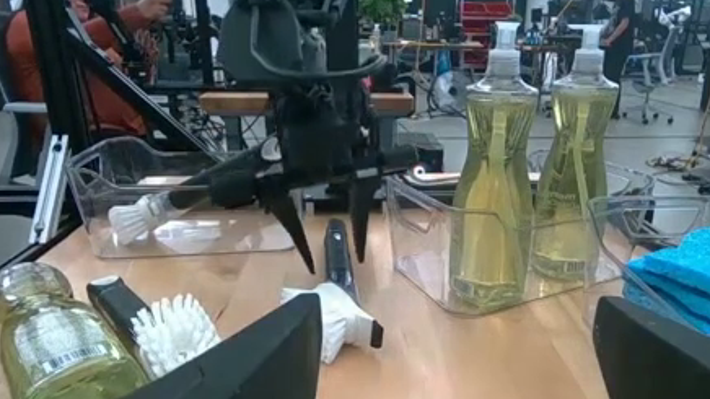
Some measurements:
Please estimate the fingertips' distance from the soap bottle at (492, 192). Answer in centimetres. Approx. 38.3 cm
